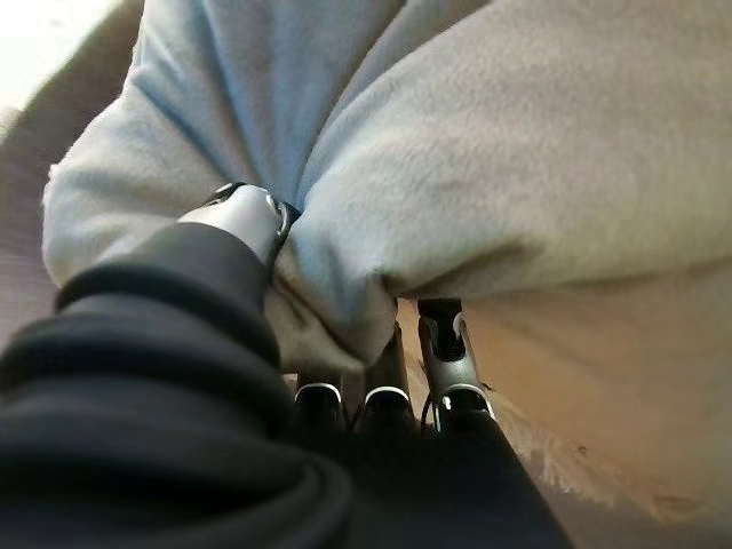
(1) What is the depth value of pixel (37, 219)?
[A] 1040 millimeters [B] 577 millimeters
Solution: [B] 577 millimeters
